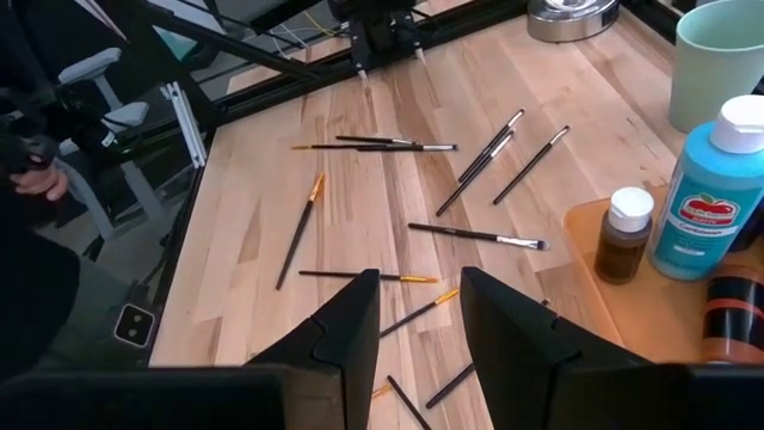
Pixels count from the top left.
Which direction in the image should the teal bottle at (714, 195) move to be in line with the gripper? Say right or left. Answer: left
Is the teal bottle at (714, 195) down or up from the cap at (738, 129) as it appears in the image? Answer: down
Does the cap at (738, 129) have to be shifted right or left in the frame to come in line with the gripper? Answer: left
